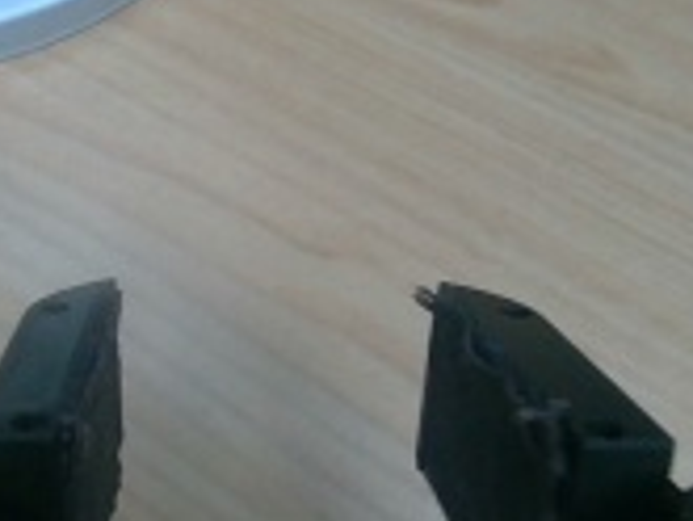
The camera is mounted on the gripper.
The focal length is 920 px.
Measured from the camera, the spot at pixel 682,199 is 239mm away.
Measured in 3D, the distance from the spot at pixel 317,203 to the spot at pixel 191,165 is 30mm.
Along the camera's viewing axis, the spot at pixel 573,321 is 214mm out.
